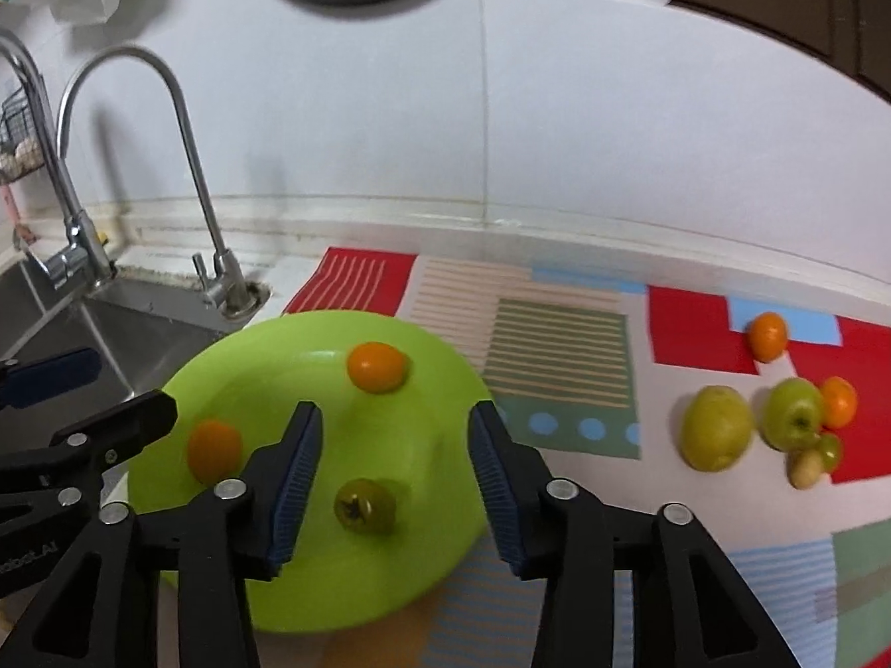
> Suppose a radar at the camera lens pinged once. Would the echo off the small orange @ (x=375, y=364) arrive after the echo off the green apple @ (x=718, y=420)?
Yes.
> If the robot grabbed at the view's centre and missed the green apple, on which side of the green apple did that attempt land, left or right?
Left.
> To guide a person at the camera from the green apple to the small orange @ (x=375, y=364), do I say go left or right?
Left.
> If a depth image from this camera shows near things brighter, would the small orange @ (x=375, y=364) appear darker than the green apple?
Yes.
